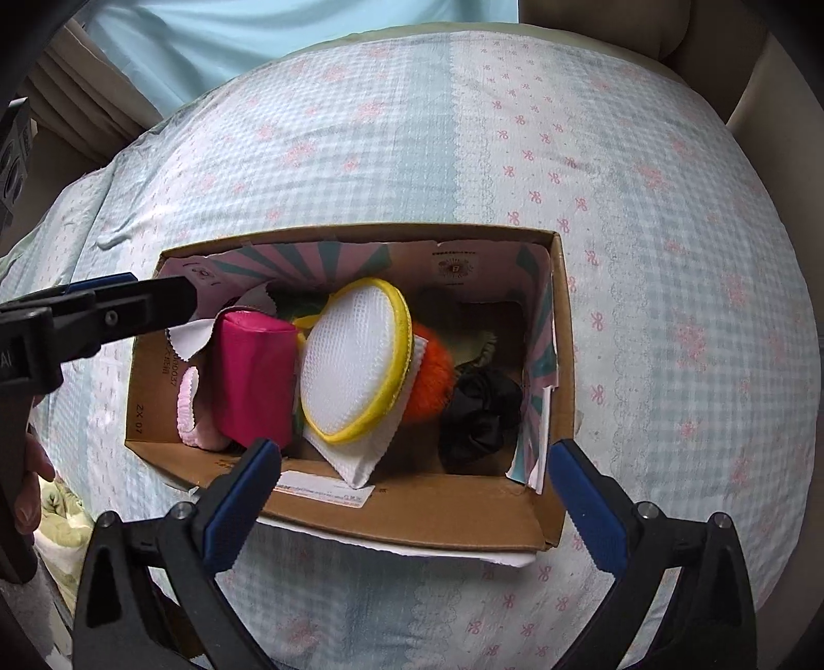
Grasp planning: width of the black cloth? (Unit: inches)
1.6 in
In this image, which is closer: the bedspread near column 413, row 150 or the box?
the box
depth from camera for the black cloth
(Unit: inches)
7.8 in
